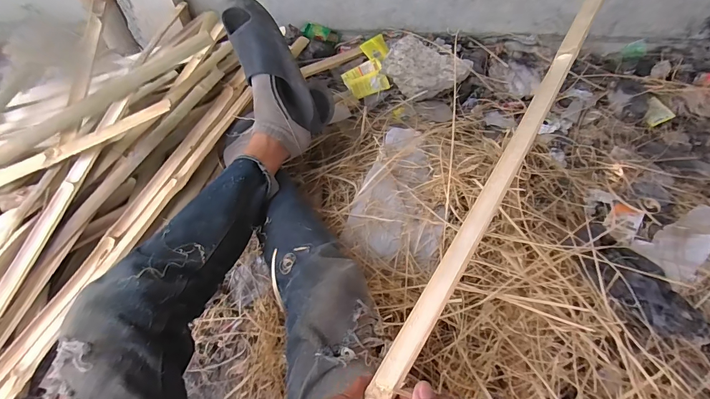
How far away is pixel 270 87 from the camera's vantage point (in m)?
0.714

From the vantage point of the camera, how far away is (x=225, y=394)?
26.37 inches

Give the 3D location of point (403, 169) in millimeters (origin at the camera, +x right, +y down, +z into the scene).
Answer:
(106, -64, 780)

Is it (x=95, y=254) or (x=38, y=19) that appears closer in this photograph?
(x=95, y=254)

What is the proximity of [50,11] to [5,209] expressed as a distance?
831mm

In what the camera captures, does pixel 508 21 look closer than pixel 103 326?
No

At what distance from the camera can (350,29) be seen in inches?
45.35

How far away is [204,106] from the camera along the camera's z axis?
32.91 inches

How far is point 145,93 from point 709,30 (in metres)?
1.559

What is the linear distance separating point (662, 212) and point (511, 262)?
17.73 inches

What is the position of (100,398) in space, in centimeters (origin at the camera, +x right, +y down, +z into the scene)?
(-26.9, 21.1, 38.0)

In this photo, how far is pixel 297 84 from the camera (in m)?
0.743

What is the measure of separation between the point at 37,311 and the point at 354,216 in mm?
620

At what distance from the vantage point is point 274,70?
70.4 cm

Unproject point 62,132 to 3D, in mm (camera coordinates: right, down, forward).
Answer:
(-644, -147, 789)

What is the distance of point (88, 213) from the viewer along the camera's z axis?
72.7 cm

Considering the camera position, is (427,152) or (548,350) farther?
(427,152)

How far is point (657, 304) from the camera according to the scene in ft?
2.155

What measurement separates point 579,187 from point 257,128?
74.5 centimetres

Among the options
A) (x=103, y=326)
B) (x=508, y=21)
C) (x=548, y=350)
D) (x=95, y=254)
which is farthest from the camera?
(x=508, y=21)

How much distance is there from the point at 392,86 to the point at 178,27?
638 mm

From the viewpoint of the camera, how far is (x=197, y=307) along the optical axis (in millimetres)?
518

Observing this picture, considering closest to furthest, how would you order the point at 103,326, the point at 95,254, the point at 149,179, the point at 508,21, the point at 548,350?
the point at 103,326 < the point at 548,350 < the point at 95,254 < the point at 149,179 < the point at 508,21
